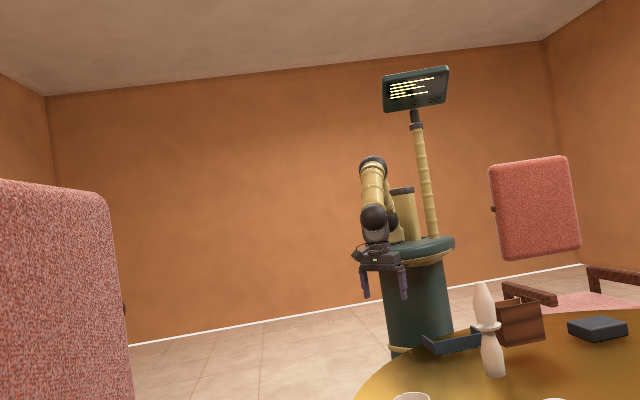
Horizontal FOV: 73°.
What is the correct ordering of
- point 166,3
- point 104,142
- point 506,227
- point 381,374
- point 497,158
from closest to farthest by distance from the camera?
point 381,374 → point 506,227 → point 166,3 → point 104,142 → point 497,158

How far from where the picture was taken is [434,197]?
594.9 centimetres

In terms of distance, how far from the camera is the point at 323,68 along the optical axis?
19.199 feet

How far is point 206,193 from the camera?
5608 mm

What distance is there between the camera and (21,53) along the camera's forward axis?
13.765 feet

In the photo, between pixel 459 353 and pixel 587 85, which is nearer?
pixel 459 353

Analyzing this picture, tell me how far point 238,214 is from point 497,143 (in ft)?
12.230

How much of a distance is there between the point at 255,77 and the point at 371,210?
494.2cm

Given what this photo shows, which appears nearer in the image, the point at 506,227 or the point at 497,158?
the point at 506,227

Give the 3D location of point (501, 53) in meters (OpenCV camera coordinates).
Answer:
(2.586, -2.087, 6.150)

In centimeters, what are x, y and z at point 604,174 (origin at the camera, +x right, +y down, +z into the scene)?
(359.2, -32.2, 545.0)

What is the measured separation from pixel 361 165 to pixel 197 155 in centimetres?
451.4

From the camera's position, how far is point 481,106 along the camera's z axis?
19.956 feet

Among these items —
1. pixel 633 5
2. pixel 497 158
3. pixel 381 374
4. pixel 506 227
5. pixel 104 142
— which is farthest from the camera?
pixel 497 158

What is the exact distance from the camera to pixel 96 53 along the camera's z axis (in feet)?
14.590

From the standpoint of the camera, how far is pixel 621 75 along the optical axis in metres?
4.983

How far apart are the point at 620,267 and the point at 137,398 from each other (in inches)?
222.40

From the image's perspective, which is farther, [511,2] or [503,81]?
[503,81]

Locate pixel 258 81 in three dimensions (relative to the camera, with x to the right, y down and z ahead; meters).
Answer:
(-0.819, -1.577, 5.746)

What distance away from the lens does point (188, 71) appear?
17.523 feet

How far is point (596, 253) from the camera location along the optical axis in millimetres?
5789

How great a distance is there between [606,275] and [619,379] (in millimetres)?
1795

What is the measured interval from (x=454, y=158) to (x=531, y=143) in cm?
116.9
